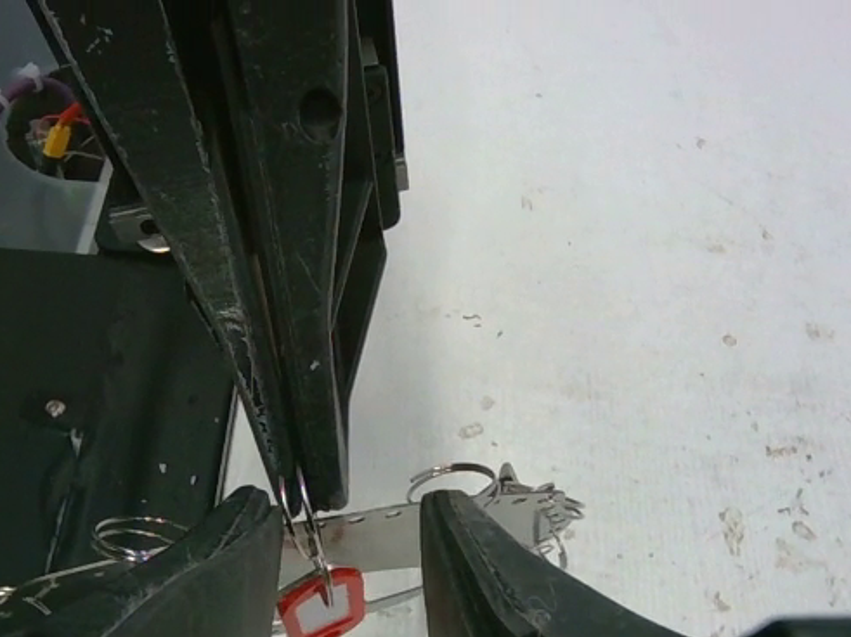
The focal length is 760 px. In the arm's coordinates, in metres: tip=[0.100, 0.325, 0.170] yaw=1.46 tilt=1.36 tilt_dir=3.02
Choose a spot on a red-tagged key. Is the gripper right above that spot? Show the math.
Red-tagged key: at (316, 622)
Spot straight below the gripper: (344, 556)
Error right in the image: about -0.007 m
Error up in the image: about -0.014 m
Image right, in the arm's axes = (cos(yaw), sin(yaw)) = (cos(1.46), sin(1.46)) = (0.111, 0.994)
Image up, in the arm's axes = (-sin(yaw), cos(yaw)) = (-0.994, 0.111)
Move = error right * image right + error up * image up = -0.007 * (0.111, 0.994) + (-0.014) * (-0.994, 0.111) = (0.013, -0.009) m
Target = tip + move = (0.100, 0.325) + (0.013, -0.009) = (0.113, 0.316) m
Length of the move = sqrt(0.013^2 + (-0.009)^2) = 0.016 m
Lined up (within 0.02 m)? 0.016 < 0.02, so yes
